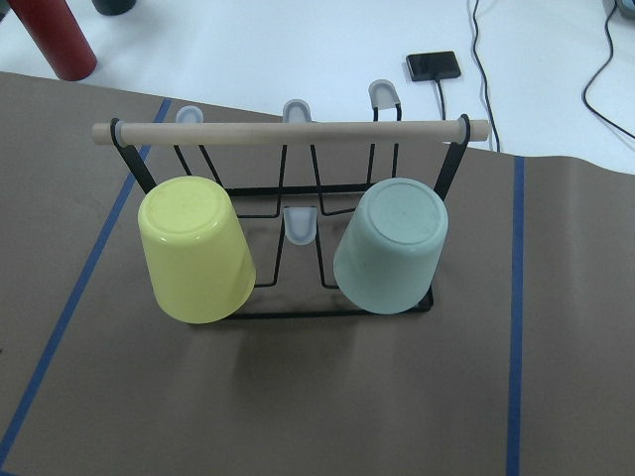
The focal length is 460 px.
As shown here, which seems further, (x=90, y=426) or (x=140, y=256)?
(x=140, y=256)

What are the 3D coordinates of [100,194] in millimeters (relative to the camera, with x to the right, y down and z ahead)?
(-223, -46, 473)

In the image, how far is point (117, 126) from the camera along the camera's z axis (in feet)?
0.953

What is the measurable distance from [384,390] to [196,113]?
0.271 metres

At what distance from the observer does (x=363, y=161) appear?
19.13 inches

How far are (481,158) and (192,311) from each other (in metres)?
0.337

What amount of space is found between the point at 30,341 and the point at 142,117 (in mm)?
256

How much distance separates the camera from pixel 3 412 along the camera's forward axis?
0.391m

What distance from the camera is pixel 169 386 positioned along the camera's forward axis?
15.72 inches

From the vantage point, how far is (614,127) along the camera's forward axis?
0.638 meters

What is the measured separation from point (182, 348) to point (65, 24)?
508mm

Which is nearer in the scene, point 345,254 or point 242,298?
point 345,254

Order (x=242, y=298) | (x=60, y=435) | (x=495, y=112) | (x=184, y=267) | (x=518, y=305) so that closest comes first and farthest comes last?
(x=184, y=267)
(x=242, y=298)
(x=60, y=435)
(x=518, y=305)
(x=495, y=112)

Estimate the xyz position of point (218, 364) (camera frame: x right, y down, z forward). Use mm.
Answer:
(-87, 110, 407)

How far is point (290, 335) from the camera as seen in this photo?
0.416 m

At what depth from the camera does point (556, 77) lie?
67.2cm

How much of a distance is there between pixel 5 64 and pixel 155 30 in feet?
0.723

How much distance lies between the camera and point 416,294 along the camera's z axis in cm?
33.0

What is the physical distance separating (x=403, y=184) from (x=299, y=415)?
0.217 metres

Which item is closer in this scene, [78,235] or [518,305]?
[518,305]

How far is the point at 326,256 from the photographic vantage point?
44.3 cm

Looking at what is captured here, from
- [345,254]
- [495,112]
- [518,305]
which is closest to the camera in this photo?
[345,254]

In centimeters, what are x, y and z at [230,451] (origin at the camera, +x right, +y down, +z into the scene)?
(-7.1, 17.5, 37.9)
